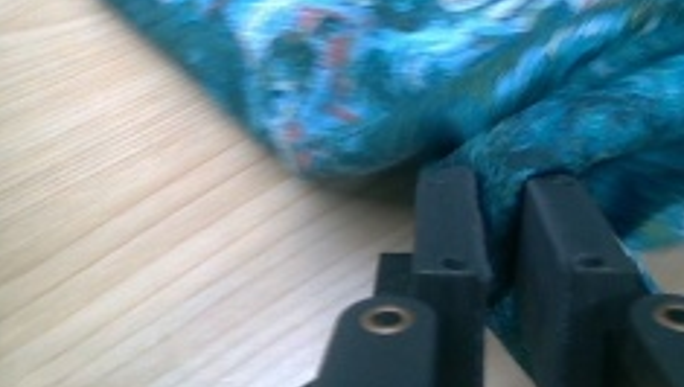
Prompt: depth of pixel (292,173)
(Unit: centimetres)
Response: About 20.3 cm.

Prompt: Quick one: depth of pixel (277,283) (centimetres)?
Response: About 18.6 cm.

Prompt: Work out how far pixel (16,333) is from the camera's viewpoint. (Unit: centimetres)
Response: About 19.1 cm.

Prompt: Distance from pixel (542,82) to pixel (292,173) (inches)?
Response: About 3.4 in.

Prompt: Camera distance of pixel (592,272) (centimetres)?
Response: About 7.5 cm.

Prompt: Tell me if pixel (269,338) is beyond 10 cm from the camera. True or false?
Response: True.

